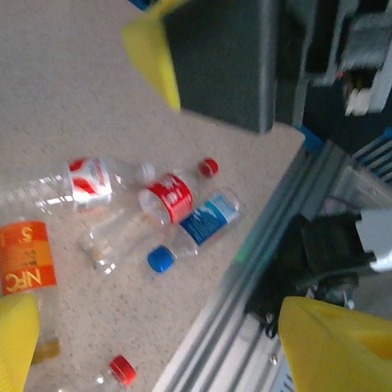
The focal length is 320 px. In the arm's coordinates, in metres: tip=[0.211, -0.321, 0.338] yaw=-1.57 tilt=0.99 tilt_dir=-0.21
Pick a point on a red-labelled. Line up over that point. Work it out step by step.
Red-labelled: pixel (170, 196)
Spot straight below the gripper: (75, 349)
Offset right in the image: about 0.097 m
Offset up in the image: about 0.184 m
Image right, in the arm's axes = (cos(yaw), sin(yaw)) = (cos(-1.57), sin(-1.57)) = (0.001, -1.000)
Image up, in the arm's axes = (-sin(yaw), cos(yaw)) = (1.000, 0.001)
Move = offset right * image right + offset up * image up = 0.097 * (0.001, -1.000) + 0.184 * (1.000, 0.001) = (0.184, -0.097) m
New position = tip + move = (0.211, -0.321) + (0.184, -0.097) = (0.395, -0.418) m
Distance to move = sqrt(0.184^2 + (-0.097)^2) = 0.208 m
Already lined up (within 0.02 m)? 0.208 >= 0.02, so no
